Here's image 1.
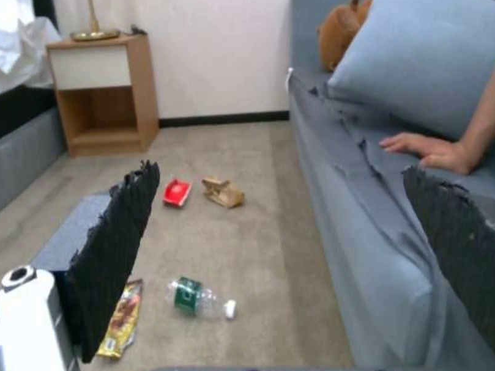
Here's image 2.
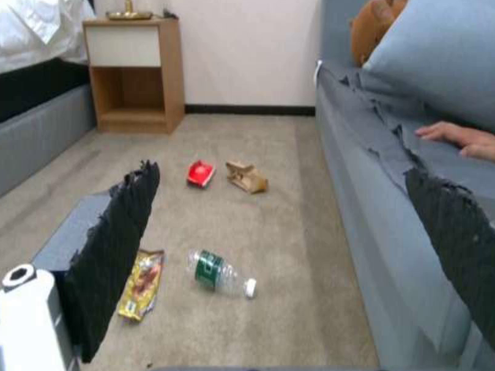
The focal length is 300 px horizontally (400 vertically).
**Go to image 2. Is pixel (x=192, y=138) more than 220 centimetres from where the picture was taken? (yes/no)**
no

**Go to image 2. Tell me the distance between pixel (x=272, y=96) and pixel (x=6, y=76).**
126.8 centimetres

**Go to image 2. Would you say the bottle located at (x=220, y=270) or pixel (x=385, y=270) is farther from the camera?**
the bottle located at (x=220, y=270)

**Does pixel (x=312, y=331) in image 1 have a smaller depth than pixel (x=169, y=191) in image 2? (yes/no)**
yes

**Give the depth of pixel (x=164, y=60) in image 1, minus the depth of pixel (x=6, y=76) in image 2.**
61.5 centimetres

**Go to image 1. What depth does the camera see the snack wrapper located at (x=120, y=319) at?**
76.4 centimetres

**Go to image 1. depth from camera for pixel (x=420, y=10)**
68.5 centimetres

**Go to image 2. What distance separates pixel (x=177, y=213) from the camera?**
103.0 centimetres

